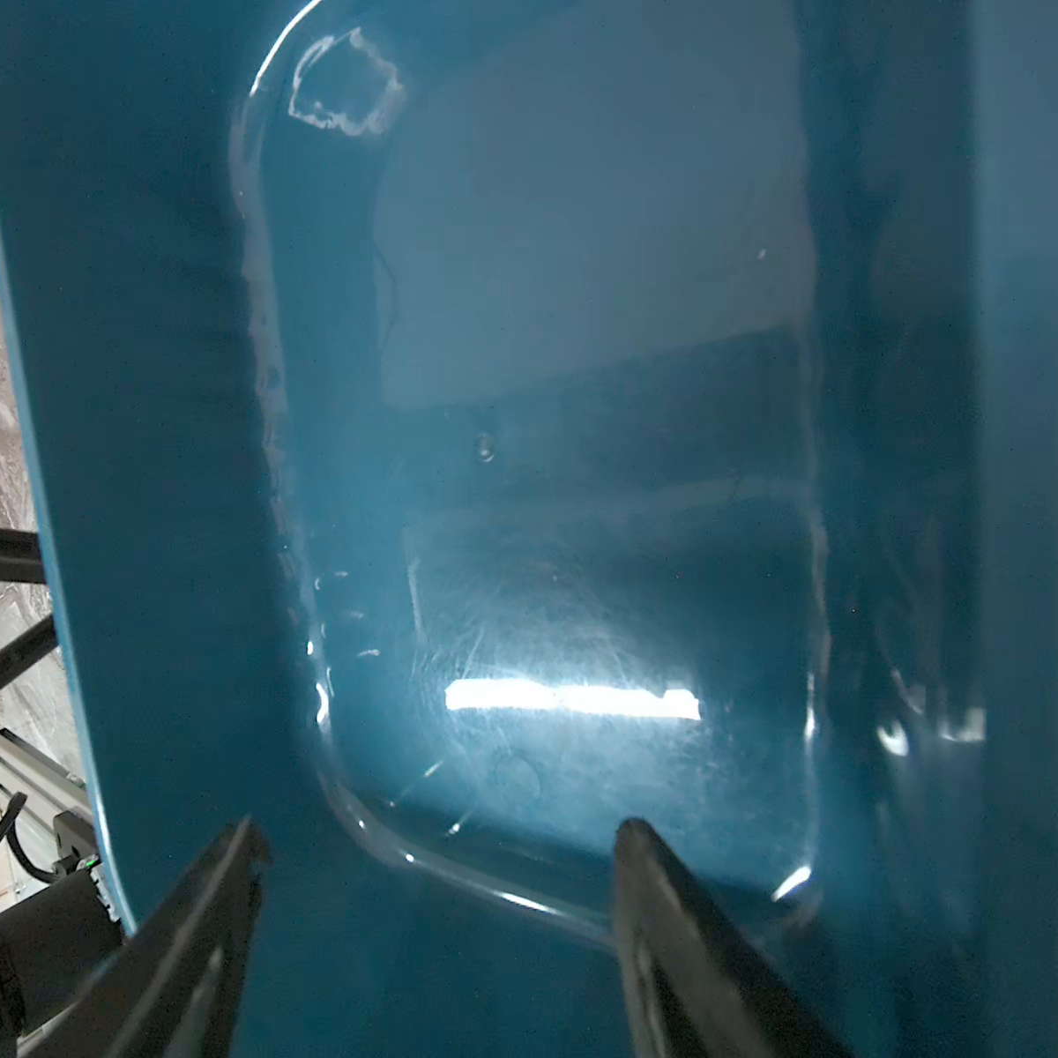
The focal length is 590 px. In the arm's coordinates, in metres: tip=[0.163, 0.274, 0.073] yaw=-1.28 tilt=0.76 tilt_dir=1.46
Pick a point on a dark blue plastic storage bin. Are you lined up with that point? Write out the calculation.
Dark blue plastic storage bin: at (540, 332)
Spot straight below the gripper: (611, 718)
Offset right in the picture ≈ -0.020 m
Offset up in the picture ≈ 0.082 m
Picture right, in the arm's axes = (cos(yaw), sin(yaw)) = (cos(-1.28), sin(-1.28)) = (0.287, -0.958)
Picture up, in the arm's axes = (-sin(yaw), cos(yaw)) = (0.958, 0.287)
Move = offset right · picture right + offset up · picture up = -0.020 · (0.287, -0.958) + 0.082 · (0.958, 0.287) = (0.073, 0.043) m
New position = tip + move = (0.163, 0.274) + (0.073, 0.043) = (0.236, 0.317) m
Length of the move = √(0.073² + 0.043²) = 0.085 m
Lined up (within 0.02 m)? 0.085 ≥ 0.02, so no
